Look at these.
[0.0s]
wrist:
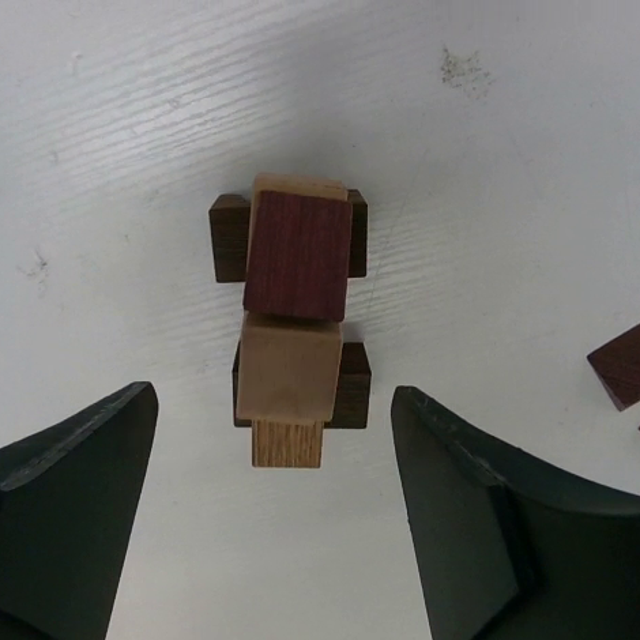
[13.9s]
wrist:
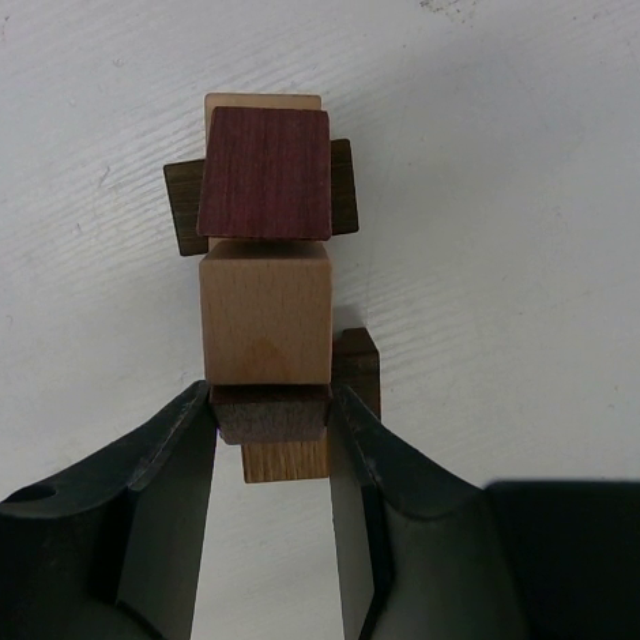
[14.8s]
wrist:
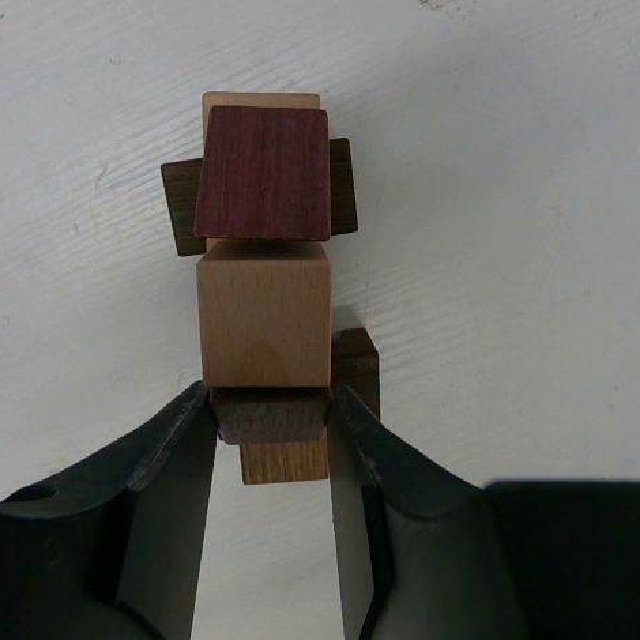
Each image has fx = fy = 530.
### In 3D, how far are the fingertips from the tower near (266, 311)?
1.5 in.

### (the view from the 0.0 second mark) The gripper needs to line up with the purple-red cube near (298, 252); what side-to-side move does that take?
Right 0.3 in.

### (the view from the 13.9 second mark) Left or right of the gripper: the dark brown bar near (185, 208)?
Left.

